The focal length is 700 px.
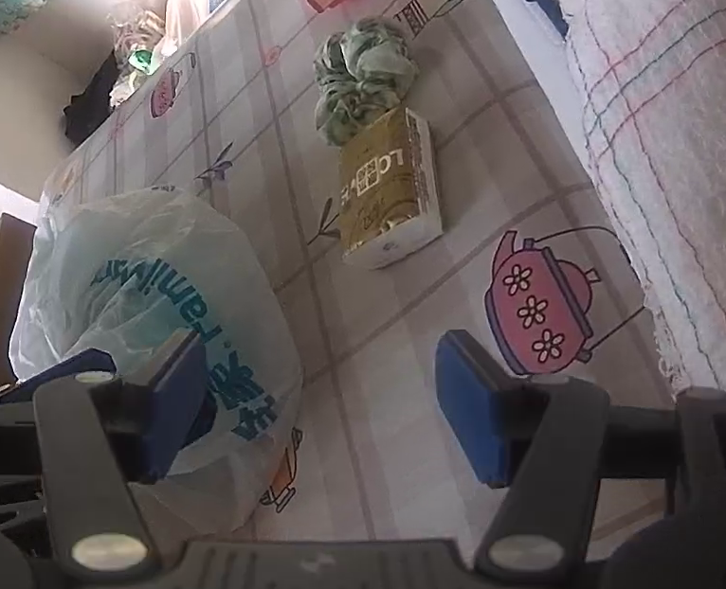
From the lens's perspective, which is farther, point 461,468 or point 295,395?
point 295,395

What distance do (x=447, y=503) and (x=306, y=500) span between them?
3.56 inches

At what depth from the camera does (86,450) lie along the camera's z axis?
76mm

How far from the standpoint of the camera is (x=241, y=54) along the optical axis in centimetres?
60.3

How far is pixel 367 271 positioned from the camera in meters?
0.392

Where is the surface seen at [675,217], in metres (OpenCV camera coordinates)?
(0.103, -0.022, 0.218)

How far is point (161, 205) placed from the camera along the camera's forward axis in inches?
18.27

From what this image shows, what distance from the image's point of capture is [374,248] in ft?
1.187

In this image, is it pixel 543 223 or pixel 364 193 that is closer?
pixel 543 223

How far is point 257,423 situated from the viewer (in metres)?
0.384

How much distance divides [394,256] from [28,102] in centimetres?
193.3

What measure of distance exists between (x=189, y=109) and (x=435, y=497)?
46.7cm

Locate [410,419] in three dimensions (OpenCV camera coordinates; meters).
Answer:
(0.023, 0.060, 0.336)

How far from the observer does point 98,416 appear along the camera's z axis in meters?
0.086

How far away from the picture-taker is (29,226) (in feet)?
1.852

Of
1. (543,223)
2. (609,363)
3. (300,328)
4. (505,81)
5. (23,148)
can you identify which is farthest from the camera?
(23,148)

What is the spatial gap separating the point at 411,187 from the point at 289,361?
0.124 metres

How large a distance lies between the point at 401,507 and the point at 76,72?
7.124ft

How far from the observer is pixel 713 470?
7.3 centimetres

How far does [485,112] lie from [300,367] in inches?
6.85

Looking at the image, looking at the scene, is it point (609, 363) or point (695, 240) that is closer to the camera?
point (695, 240)

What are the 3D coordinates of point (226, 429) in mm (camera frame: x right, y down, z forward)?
(-73, 75, 380)

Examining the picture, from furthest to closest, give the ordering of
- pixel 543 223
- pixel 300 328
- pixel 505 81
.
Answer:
pixel 300 328 > pixel 505 81 > pixel 543 223
